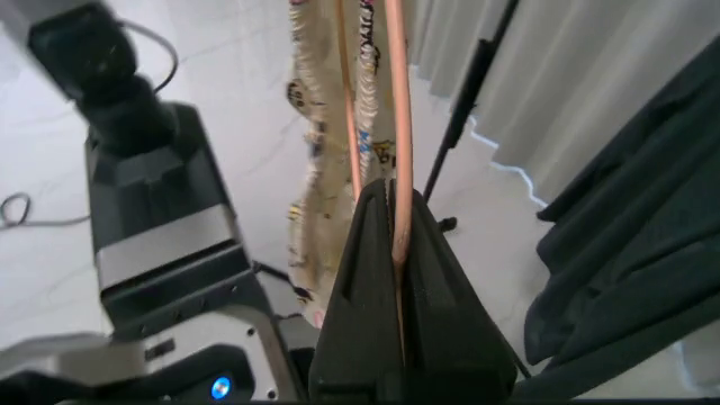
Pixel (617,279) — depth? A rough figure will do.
Approximately 0.5 meters
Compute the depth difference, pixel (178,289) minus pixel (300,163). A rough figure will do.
Approximately -1.1 meters
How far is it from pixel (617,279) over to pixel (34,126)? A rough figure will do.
Approximately 2.0 meters
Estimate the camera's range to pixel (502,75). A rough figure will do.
Approximately 1.5 meters
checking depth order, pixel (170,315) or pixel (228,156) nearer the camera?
Pixel (170,315)
